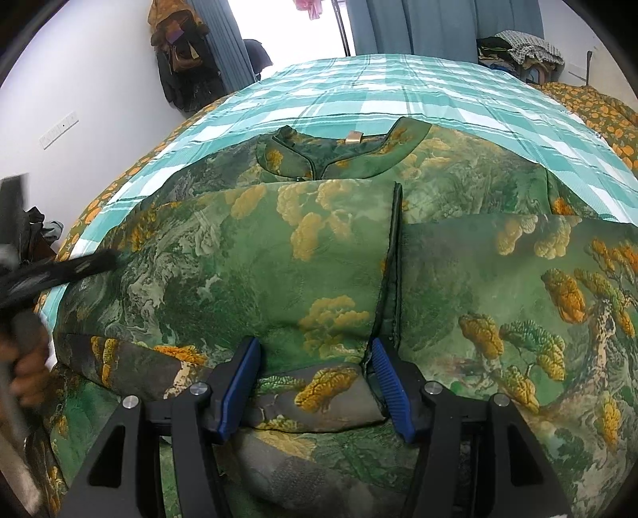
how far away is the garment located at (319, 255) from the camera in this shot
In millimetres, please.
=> Close to 114 mm.
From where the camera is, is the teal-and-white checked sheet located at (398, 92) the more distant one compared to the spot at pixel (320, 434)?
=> Yes.
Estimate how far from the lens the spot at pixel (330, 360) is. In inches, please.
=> The camera is 4.1 in from the spot at pixel (330, 360).
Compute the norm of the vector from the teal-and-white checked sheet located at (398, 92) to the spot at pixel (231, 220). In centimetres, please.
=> Close to 47.8 cm.
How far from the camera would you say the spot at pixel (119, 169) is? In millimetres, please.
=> It's roughly 1252 mm from the lens.
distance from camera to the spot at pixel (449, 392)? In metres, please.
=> It's 0.067 m away.
